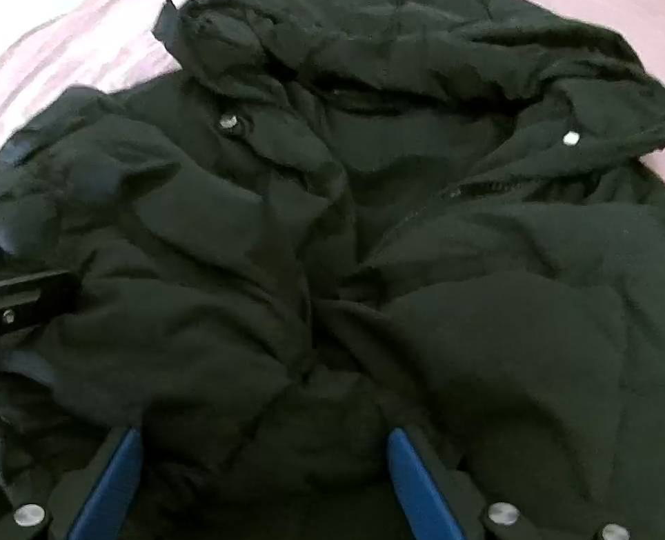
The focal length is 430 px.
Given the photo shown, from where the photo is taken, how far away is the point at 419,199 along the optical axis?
0.24 m

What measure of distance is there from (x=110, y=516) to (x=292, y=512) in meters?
0.06

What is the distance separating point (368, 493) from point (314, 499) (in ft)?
0.06

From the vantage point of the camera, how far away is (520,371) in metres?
0.12

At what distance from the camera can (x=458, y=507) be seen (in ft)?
0.25

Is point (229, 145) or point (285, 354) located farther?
point (229, 145)

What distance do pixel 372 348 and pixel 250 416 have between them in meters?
0.04

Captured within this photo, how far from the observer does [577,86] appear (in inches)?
9.17

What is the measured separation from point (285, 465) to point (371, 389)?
36 millimetres

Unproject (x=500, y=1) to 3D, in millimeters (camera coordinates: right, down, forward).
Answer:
(201, -309, 387)

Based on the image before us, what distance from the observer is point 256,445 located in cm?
11.7

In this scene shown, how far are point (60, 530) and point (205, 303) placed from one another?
8.9 cm

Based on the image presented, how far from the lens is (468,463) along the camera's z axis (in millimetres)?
121

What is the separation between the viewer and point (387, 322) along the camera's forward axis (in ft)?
0.44

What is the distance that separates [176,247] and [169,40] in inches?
9.51

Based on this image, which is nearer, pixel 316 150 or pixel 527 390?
pixel 527 390

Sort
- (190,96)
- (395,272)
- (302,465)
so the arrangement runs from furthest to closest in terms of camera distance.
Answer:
(190,96), (395,272), (302,465)

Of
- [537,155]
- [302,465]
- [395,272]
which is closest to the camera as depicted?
[302,465]

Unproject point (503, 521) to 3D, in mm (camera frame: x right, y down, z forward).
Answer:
(37, 49, 70)

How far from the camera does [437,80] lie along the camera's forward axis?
289 mm

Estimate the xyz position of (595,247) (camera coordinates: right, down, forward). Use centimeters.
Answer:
(10.2, -1.1, 14.0)

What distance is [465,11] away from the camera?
1.240ft

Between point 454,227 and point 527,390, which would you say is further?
point 454,227
